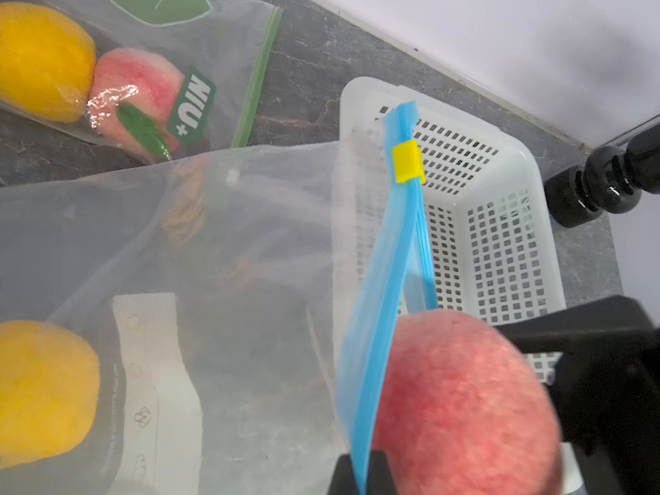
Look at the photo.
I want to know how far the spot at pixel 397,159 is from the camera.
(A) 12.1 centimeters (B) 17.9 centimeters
A
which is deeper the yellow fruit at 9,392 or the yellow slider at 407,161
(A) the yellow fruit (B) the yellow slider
A
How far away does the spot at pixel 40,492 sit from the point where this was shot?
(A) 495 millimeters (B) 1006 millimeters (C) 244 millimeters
C
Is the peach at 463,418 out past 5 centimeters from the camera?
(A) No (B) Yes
B
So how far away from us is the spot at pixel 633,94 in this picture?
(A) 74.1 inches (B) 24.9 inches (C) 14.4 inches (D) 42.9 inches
B
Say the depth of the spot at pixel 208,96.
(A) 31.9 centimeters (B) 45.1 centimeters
A
